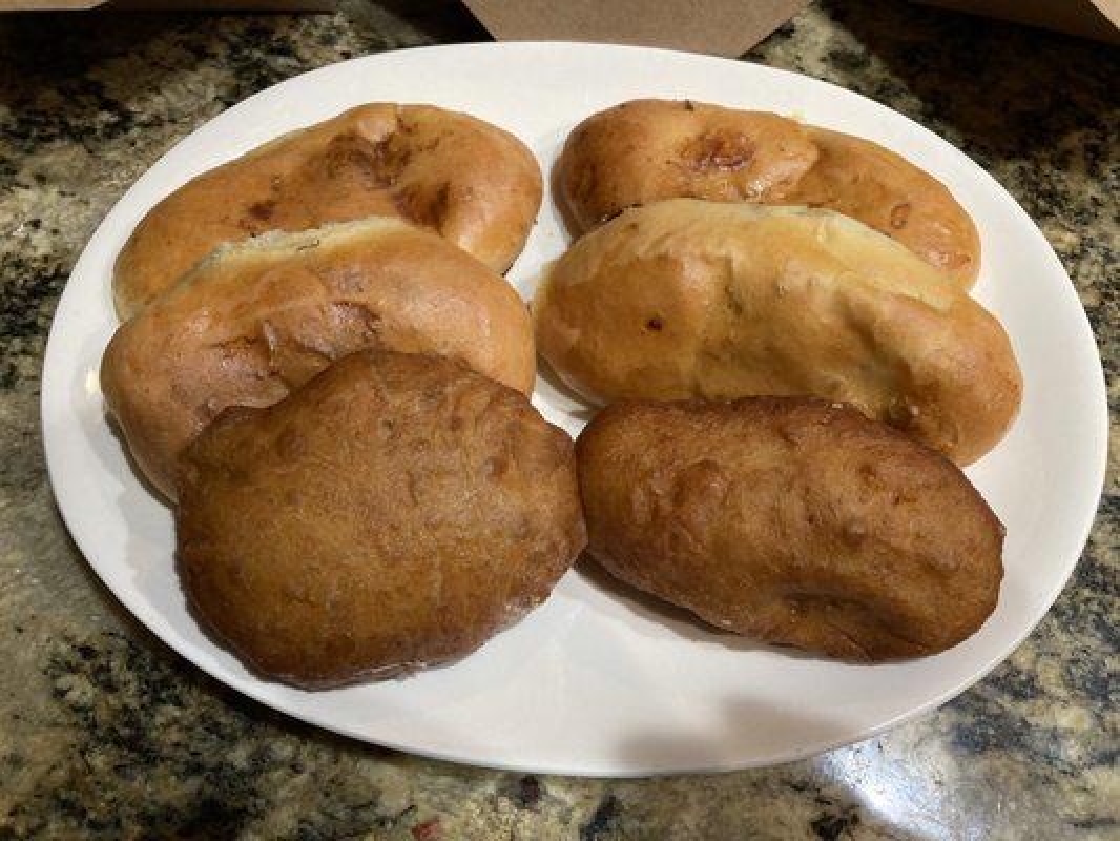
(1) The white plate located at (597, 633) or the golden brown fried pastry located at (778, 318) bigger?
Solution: white plate
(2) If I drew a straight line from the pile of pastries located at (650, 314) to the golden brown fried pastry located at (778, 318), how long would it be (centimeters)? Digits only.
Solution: 3.9
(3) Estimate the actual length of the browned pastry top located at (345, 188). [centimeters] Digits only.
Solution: 12.8
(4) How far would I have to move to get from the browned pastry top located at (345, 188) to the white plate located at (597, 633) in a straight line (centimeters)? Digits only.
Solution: 16.3
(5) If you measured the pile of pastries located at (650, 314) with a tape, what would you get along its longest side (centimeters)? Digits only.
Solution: 25.9
